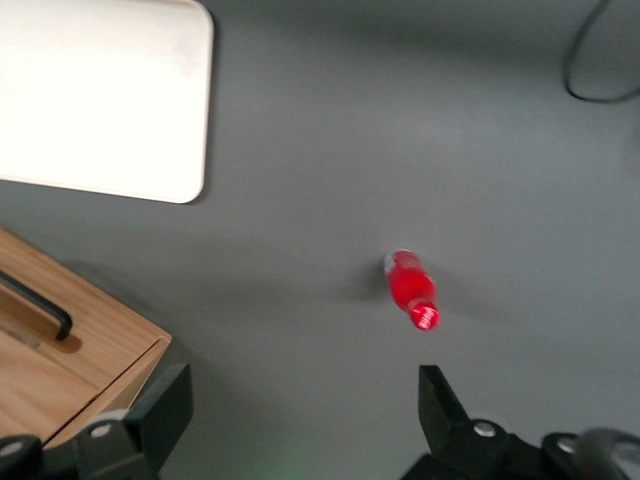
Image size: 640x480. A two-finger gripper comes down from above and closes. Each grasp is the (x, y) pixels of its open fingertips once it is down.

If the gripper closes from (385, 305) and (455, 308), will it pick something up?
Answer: Yes

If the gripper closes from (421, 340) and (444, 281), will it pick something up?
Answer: Yes

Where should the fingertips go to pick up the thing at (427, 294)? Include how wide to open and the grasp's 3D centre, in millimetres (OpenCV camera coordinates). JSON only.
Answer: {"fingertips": [[397, 313], [439, 293]], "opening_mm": 50, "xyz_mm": [102, 69, 419]}

